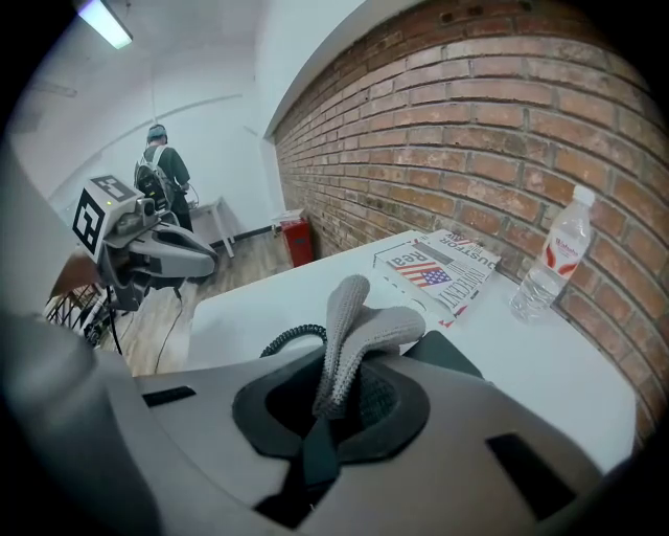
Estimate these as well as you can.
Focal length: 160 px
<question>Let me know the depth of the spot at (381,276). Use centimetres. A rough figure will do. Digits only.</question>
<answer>29</answer>
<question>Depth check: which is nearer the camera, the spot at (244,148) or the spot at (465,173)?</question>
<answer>spot at (465,173)</answer>
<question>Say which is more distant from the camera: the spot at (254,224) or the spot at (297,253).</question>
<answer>spot at (254,224)</answer>
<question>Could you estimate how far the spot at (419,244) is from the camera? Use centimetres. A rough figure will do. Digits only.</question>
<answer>32</answer>
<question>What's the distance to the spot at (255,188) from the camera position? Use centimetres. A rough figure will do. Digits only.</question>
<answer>209</answer>
